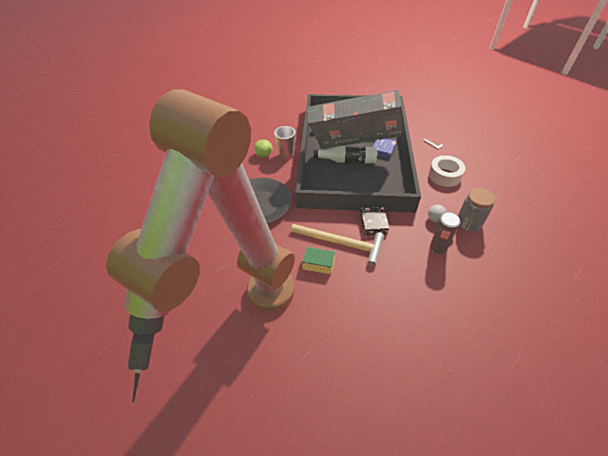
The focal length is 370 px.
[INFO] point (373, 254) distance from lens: 109 cm
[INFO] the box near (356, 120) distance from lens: 119 cm
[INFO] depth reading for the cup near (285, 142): 134 cm
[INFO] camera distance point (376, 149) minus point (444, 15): -93 cm
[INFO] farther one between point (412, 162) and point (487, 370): Point (412, 162)
